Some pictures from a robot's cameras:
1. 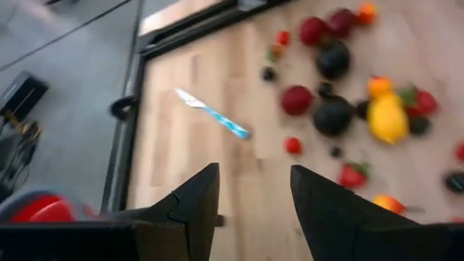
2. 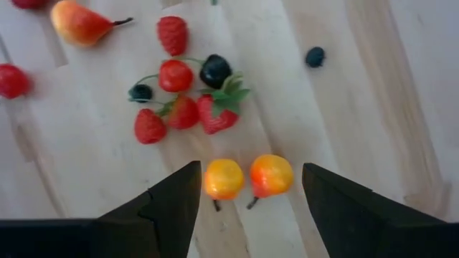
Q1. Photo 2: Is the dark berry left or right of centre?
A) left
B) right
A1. B

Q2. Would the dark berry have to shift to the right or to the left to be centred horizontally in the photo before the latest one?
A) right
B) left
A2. B

